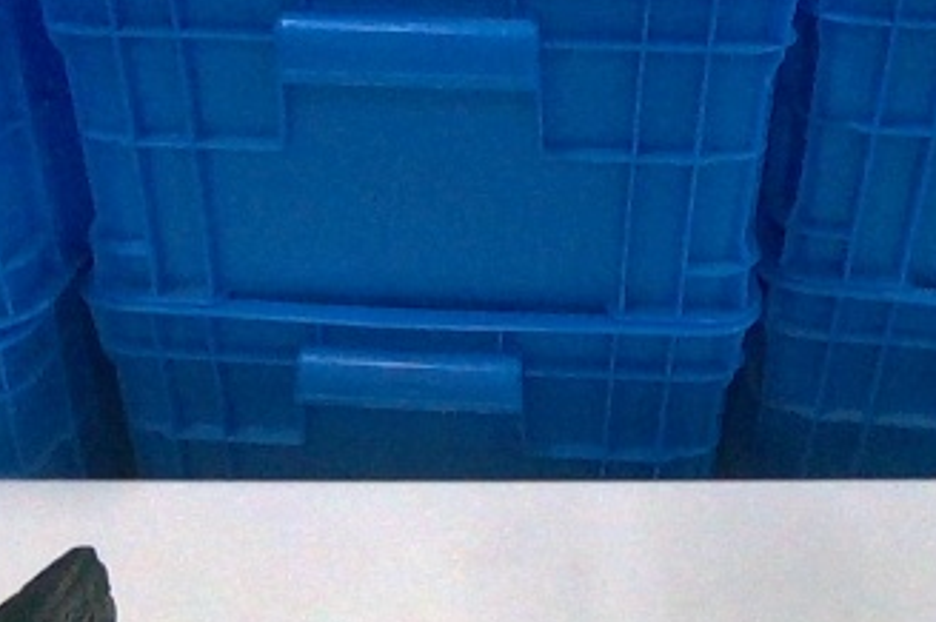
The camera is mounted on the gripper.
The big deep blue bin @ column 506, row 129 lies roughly 39 cm from the fingertips.
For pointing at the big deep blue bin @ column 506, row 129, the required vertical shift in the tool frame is down.
